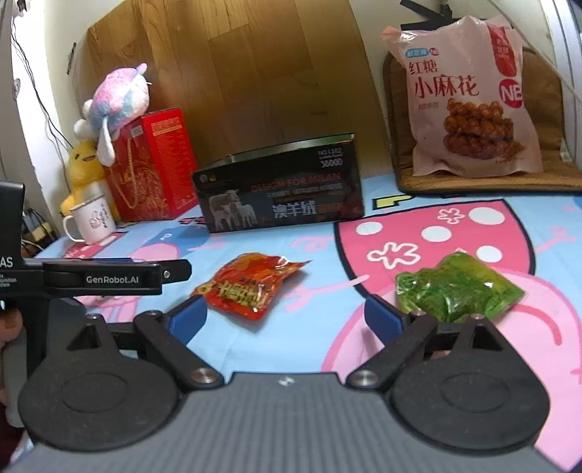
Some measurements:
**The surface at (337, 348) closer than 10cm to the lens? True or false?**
false

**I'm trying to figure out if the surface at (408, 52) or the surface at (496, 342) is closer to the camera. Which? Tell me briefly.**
The surface at (496, 342), it seems.

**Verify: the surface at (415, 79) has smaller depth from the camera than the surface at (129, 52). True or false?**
true

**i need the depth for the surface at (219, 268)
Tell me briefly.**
About 26.7cm from the camera.

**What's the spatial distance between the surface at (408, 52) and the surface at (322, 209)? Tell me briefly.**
Somewhere around 27.5cm.

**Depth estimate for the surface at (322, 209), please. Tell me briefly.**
It's about 30.0cm away.

